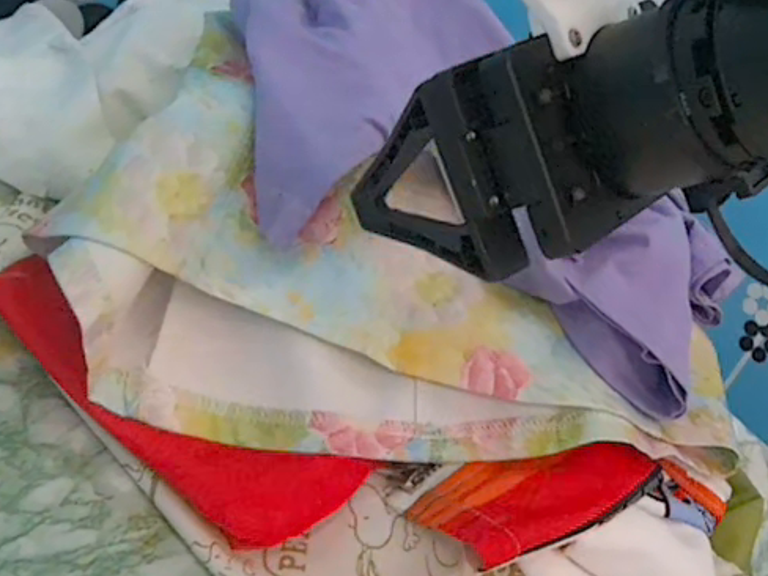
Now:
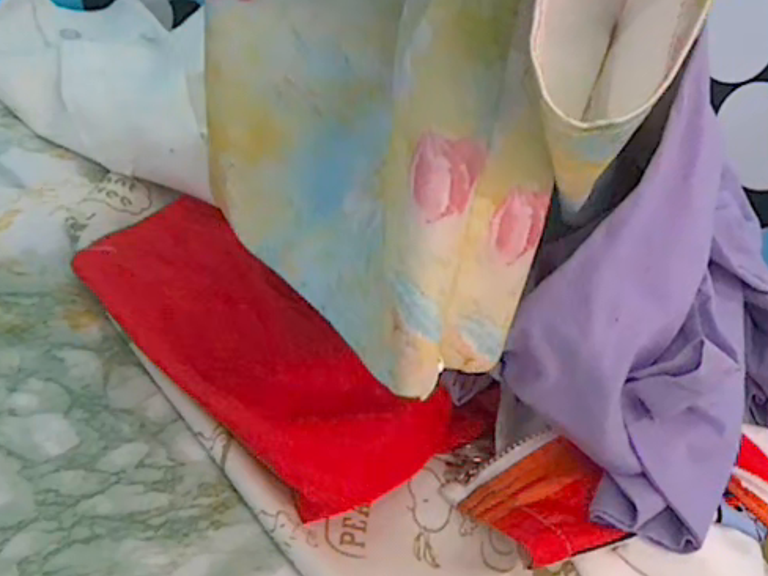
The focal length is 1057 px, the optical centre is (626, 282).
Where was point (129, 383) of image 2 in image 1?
[50, 416]
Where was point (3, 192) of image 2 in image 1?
out of view
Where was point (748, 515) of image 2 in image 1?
[696, 506]
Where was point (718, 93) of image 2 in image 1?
hidden
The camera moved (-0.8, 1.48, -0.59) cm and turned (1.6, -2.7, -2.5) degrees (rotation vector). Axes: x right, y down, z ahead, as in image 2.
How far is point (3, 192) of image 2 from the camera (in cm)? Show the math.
Match in image 1: out of view, so can't triangulate
Estimated depth: about 53.5 cm
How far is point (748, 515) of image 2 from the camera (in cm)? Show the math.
Match in image 1: (696, 506)
Lens distortion: small, but non-square pixels can throw off triangulation
Estimated depth: about 58.0 cm
